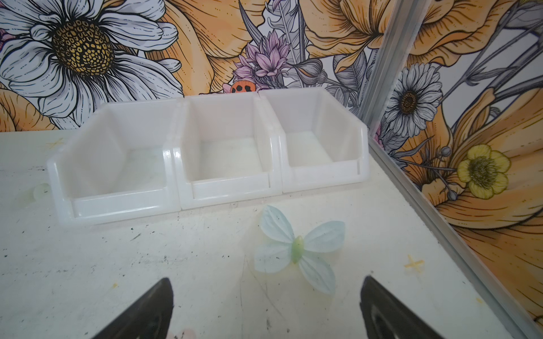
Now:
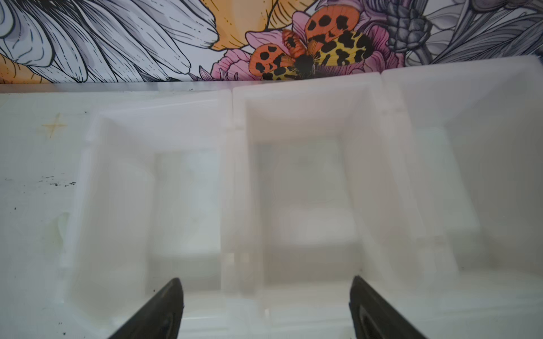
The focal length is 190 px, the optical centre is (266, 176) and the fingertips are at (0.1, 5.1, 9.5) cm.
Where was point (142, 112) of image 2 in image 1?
[131, 107]
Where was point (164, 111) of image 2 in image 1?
[144, 107]
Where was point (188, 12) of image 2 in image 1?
[167, 82]
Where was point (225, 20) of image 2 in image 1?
[187, 87]
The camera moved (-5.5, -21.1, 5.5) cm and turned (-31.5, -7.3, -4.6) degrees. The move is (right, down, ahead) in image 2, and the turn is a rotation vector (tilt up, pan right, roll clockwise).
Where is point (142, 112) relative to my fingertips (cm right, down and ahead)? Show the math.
Same point in image 1: (131, 107)
Lens distortion: small
Corrected for the turn = (131, 107) rotated by (31.5, 7.3, 4.6) degrees = (123, -61)
Parallax in y = -61 − 112 = -173 px
Pixels from centre = -61 − 176 = -237 px
Depth = (focal length × move down − pixels from centre × move ahead) ÷ parallax = (190 × (-21.1) − (-237) × 5.5) ÷ (-173) = (-4009 − (-1303.5)) ÷ (-173) = -2705.5 ÷ (-173) = 15.6 cm
Right of the camera ≈ -10.2 cm
Down from the camera ≈ -5.0 cm
Offset = (right, down, depth) − fingertips = (-10.2, -5.0, 15.6) − (0.1, 5.1, 9.5) = (-10.3, -10.1, 6.1) cm
Is that point where the fingertips would close? no
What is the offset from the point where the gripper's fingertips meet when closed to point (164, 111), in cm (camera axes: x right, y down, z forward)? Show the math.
Same point in image 1: (144, 107)
Lens distortion: small
Corrected for the turn = (144, 107) rotated by (31.5, 7.3, 4.6) degrees = (140, -61)
Parallax in y = -61 − 111 = -172 px
Pixels from centre = -61 − 176 = -237 px
Depth = (focal length × move down − pixels from centre × move ahead) ÷ parallax = (190 × (-21.1) − (-237) × 5.5) ÷ (-172) = (-4009 − (-1303.5)) ÷ (-172) = -2705.5 ÷ (-172) = 15.7 cm
Right of the camera ≈ -8.4 cm
Down from the camera ≈ -5.1 cm
Offset = (right, down, depth) − fingertips = (-8.4, -5.1, 15.7) − (0.1, 5.1, 9.5) = (-8.5, -10.2, 6.2) cm
Is that point where the fingertips would close? no
